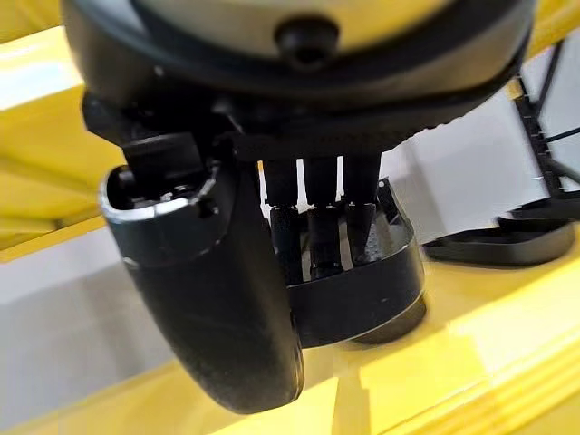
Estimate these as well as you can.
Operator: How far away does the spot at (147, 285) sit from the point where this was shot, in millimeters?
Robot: Approximately 61 mm.
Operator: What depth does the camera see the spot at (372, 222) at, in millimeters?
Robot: Approximately 133 mm.
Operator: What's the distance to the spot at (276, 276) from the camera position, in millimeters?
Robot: Approximately 81 mm.
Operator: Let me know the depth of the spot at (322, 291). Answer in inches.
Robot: Approximately 4.2 in.
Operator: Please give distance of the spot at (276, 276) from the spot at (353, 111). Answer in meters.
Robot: Approximately 0.050 m.
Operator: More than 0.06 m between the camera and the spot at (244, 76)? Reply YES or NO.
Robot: NO.
